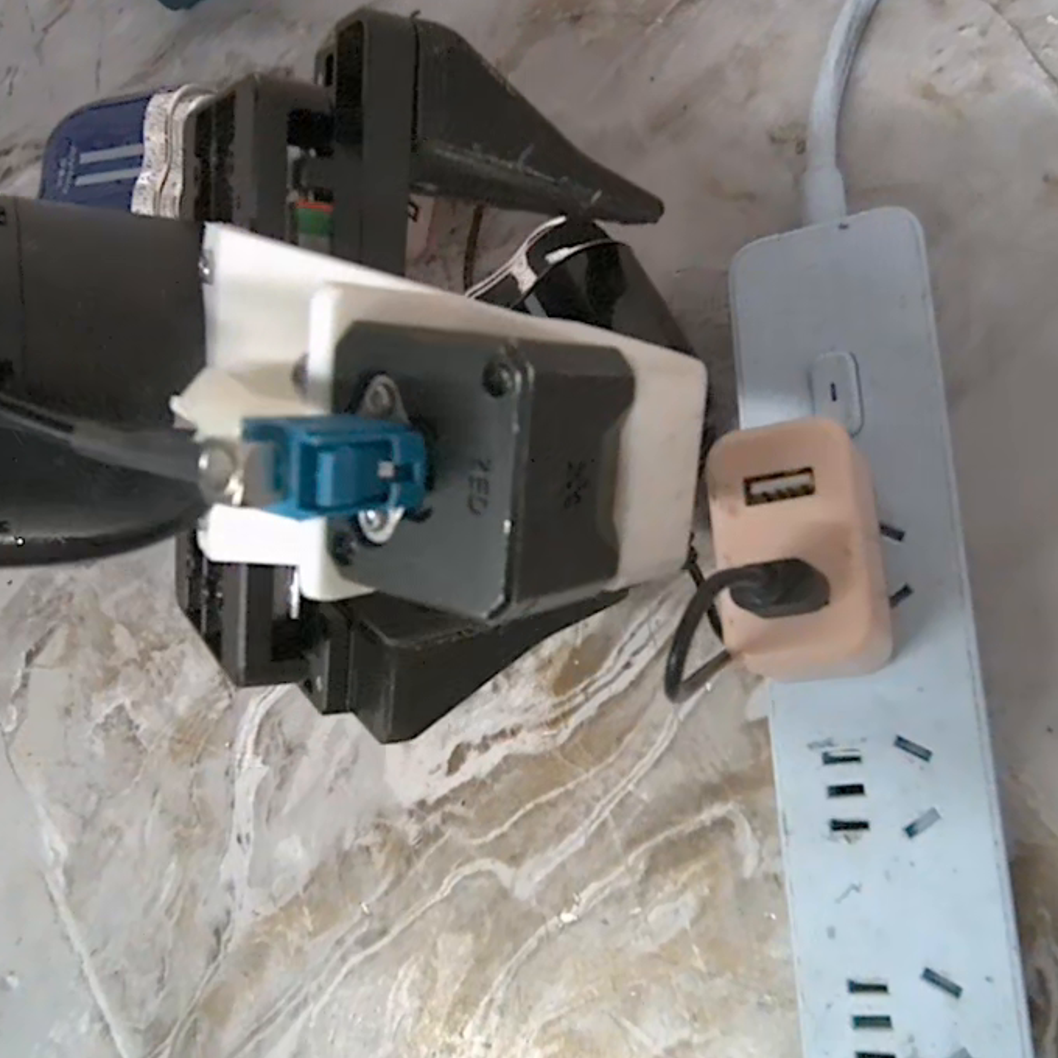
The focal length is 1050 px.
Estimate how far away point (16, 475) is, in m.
0.17
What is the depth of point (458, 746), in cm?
28.2
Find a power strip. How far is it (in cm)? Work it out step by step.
Pixel: (887, 755)
Edges: (782, 859), (1002, 836)
Span in the image = sqrt((1002 - 782)^2 + (859 - 836)^2) = 221 px
True span ≈ 4.3 cm
Depth = focal length * true span / span in the image = 1050 * 4.3 / 221 = 20.4 cm
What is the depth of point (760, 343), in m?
0.23
